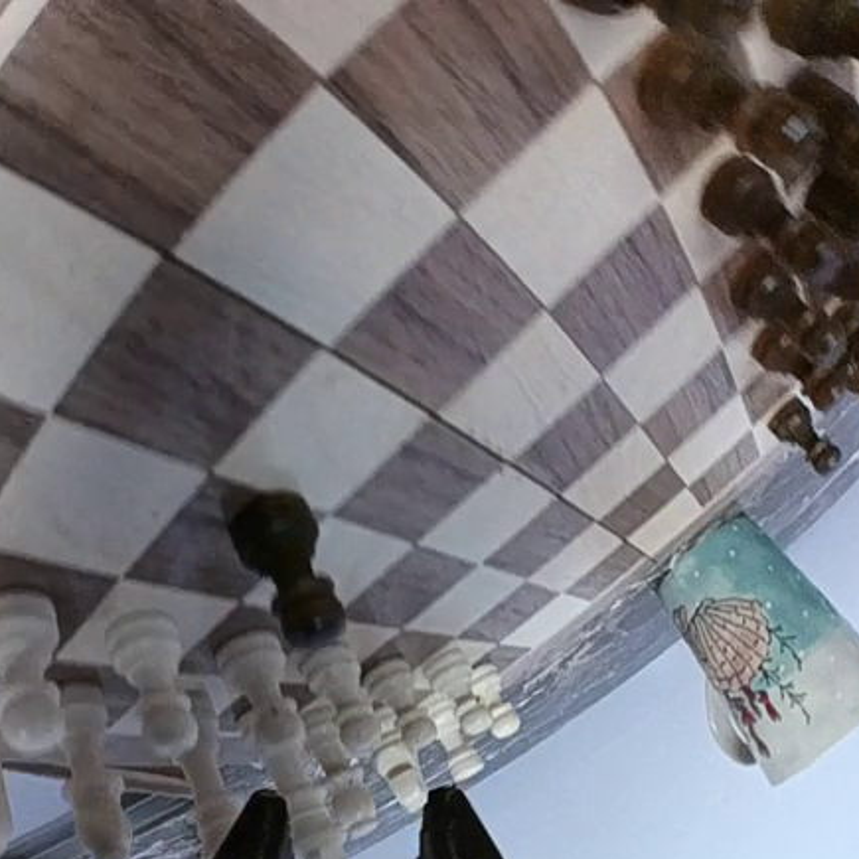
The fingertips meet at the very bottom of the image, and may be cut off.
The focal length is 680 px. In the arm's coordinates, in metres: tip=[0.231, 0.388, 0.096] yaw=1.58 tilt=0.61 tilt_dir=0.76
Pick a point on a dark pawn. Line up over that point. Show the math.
Dark pawn: at (275, 532)
Where the gripper would land: (259, 612)
Offset right in the image ≈ 0.007 m
Offset up in the image ≈ 0.008 m
Image right, in the arm's axes = (cos(yaw), sin(yaw)) = (cos(1.58), sin(1.58)) = (-0.009, 1.000)
Image up, in the arm's axes = (-sin(yaw), cos(yaw)) = (-1.000, -0.009)
Move = offset right · image right + offset up · image up = 0.007 · (-0.009, 1.000) + 0.008 · (-1.000, -0.009) = (-0.008, 0.007) m
New position = tip + move = (0.231, 0.388) + (-0.008, 0.007) = (0.223, 0.395) m
Length of the move = √((-0.008)² + 0.007²) = 0.011 m
Lined up already (within 0.02 m)? 0.011 < 0.02, so yes
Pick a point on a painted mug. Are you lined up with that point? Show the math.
Painted mug: at (788, 662)
Where the gripper would land: (259, 612)
Offset right in the image ≈ 0.238 m
Offset up in the image ≈ -0.179 m
Image right, in the arm's axes = (cos(yaw), sin(yaw)) = (cos(1.58), sin(1.58)) = (-0.009, 1.000)
Image up, in the arm's axes = (-sin(yaw), cos(yaw)) = (-1.000, -0.009)
Move = offset right · image right + offset up · image up = 0.238 · (-0.009, 1.000) + (-0.179) · (-1.000, -0.009) = (0.177, 0.240) m
New position = tip + move = (0.231, 0.388) + (0.177, 0.240) = (0.408, 0.628) m
Length of the move = √(0.177² + 0.240²) = 0.298 m
Lined up (within 0.02 m)? 0.298 ≥ 0.02, so no
